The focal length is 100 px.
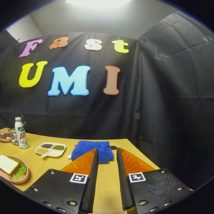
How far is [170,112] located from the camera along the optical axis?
1.846ft

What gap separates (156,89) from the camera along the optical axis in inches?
27.12

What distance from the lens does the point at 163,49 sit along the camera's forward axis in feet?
1.969

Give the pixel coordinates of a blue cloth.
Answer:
(88, 148)

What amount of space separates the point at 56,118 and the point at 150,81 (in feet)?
2.859

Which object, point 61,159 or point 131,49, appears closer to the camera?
point 61,159

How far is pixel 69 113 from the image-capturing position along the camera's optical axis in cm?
75.3

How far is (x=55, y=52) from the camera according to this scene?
0.742 metres

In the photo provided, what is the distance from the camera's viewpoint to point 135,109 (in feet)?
2.713

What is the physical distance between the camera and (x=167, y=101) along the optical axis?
0.598m

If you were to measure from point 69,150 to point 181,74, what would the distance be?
2.976 feet

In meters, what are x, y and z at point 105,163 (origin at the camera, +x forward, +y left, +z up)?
(0.367, 0.010, -0.288)

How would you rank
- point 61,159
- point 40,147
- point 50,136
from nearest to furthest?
point 61,159, point 40,147, point 50,136

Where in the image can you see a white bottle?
(20, 137)

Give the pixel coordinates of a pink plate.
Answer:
(4,176)

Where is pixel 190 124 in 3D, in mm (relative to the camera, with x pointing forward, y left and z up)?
(422, -509, -117)

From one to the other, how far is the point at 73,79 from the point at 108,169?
0.775 m

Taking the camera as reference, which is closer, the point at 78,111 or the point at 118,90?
the point at 78,111

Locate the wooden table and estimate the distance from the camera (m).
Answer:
(105, 181), 0.242 m

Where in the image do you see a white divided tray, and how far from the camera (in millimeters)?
[50, 149], 411 millimeters

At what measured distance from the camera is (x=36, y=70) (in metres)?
0.695

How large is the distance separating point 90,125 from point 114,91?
39.5 cm
